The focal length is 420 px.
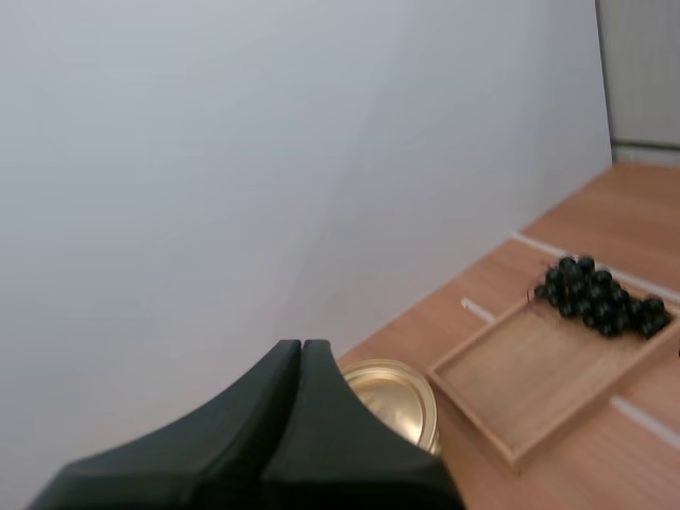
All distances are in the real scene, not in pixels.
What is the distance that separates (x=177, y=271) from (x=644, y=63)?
2.526 feet

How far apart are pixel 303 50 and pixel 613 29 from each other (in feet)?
1.71

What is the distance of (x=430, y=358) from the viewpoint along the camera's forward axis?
0.58 meters

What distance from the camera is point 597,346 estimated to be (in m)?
0.48

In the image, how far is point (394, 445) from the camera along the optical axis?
2.44 inches

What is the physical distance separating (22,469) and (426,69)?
28.97 inches

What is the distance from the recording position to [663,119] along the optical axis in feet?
2.22

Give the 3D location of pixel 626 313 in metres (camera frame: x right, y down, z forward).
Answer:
(0.316, 0.068, 0.463)

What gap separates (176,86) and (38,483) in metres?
0.54

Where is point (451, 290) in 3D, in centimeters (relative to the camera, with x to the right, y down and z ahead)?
(17.0, 6.0, 68.0)

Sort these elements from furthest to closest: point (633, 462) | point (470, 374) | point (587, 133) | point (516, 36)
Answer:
1. point (587, 133)
2. point (516, 36)
3. point (470, 374)
4. point (633, 462)

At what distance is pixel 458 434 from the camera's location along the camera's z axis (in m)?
0.47

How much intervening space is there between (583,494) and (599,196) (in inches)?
20.42

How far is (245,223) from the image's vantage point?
52.8 centimetres

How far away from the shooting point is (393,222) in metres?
0.62

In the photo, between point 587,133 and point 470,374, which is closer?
point 470,374

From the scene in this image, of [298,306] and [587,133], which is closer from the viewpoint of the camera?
[298,306]

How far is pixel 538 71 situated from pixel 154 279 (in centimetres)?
63.2

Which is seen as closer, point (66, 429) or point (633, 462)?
point (633, 462)

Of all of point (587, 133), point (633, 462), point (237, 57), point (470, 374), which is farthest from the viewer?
point (587, 133)

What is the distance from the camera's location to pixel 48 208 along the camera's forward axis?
0.43 meters

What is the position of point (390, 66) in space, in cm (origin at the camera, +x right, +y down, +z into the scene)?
(5.6, -24.3, 53.3)

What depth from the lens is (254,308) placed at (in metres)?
0.57
